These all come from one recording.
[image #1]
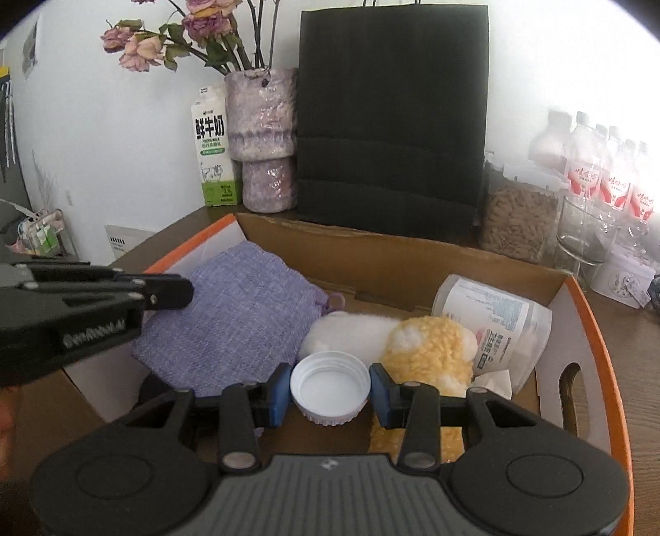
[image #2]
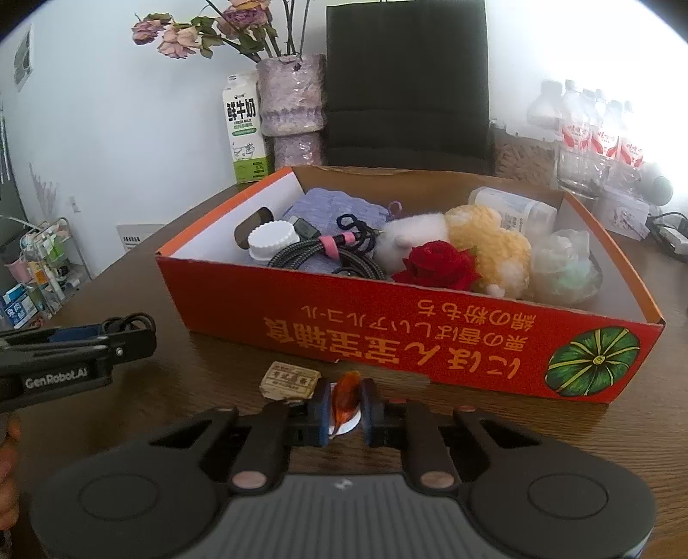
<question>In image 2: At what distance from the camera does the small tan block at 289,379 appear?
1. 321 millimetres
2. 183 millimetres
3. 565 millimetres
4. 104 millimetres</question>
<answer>2</answer>
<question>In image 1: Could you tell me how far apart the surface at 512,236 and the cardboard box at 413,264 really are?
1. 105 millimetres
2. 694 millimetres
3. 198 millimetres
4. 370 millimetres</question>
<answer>3</answer>
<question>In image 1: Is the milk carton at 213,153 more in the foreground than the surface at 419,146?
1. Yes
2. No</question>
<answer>2</answer>
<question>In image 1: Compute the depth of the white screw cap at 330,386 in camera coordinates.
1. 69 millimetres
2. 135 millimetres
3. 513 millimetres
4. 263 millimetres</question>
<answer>2</answer>
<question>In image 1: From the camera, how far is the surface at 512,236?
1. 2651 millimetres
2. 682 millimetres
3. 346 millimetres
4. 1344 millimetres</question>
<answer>3</answer>
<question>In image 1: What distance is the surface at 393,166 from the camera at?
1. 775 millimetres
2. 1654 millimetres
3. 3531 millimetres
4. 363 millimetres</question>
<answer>4</answer>
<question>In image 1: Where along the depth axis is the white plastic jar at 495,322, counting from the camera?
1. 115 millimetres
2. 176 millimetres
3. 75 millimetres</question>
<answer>2</answer>
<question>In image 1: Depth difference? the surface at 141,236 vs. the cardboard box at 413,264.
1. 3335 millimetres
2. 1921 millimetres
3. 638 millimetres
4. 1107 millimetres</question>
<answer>3</answer>
